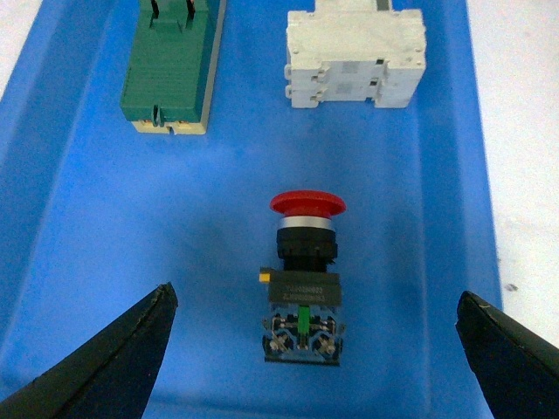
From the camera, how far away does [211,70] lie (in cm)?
21.8

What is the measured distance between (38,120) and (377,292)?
0.21 meters

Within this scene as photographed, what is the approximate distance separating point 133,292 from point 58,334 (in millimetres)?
42

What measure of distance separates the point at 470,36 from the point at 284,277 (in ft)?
0.57

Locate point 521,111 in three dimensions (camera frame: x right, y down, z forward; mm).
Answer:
(153, -65, 218)

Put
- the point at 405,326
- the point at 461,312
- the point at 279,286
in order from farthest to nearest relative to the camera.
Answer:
the point at 405,326
the point at 279,286
the point at 461,312

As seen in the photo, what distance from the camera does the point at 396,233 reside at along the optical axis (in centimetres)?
19.2

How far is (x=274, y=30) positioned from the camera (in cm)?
24.1

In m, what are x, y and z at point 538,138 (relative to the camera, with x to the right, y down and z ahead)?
(0.159, -0.047, 0.212)

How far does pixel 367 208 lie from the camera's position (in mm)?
197

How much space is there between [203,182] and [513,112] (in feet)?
0.65

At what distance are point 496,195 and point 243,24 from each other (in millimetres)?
199

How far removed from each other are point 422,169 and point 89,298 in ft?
0.65

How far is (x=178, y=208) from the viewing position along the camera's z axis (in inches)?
7.88

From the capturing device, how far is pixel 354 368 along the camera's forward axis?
16.9 centimetres

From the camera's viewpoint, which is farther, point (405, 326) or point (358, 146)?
point (358, 146)

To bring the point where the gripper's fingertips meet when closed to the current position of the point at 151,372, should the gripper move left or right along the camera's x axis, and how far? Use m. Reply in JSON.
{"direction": "left", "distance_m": 0.041}

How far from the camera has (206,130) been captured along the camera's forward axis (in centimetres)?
21.5

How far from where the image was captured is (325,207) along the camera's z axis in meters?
0.16

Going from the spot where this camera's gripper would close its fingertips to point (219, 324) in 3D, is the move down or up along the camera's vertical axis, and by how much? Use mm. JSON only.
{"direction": "down", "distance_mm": 35}

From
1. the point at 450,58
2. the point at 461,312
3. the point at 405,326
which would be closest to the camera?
the point at 461,312

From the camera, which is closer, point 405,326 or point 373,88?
point 405,326

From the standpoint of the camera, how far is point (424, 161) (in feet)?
0.66

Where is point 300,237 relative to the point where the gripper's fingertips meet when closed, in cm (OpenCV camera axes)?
(0.1, -1.1, 5.7)

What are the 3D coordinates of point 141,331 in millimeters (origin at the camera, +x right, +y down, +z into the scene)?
(-32, 27, 80)

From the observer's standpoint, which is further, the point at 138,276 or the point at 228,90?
the point at 228,90

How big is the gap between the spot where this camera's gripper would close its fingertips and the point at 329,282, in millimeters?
53
